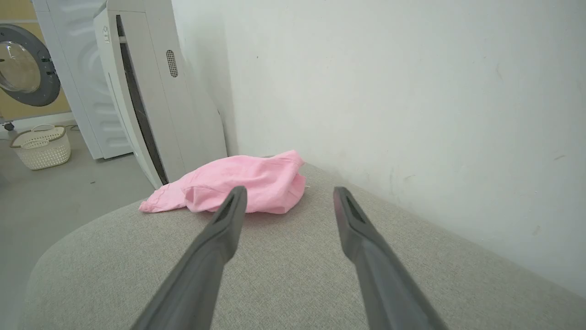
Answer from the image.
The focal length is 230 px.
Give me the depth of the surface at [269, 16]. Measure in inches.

approximately 25.5 in

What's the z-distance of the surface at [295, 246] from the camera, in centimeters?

approximately 28.8 cm

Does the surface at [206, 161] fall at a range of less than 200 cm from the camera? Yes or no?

yes

